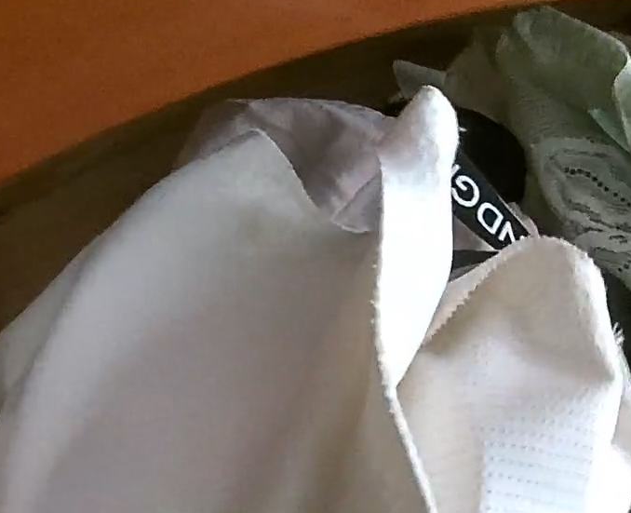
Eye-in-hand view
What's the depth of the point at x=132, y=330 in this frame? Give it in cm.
10.3 cm
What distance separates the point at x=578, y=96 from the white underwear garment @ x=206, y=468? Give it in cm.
16.0 cm
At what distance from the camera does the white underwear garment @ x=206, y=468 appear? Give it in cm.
8.7 cm
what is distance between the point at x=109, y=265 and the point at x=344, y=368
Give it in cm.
5.4 cm
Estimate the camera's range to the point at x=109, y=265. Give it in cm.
11.0 cm
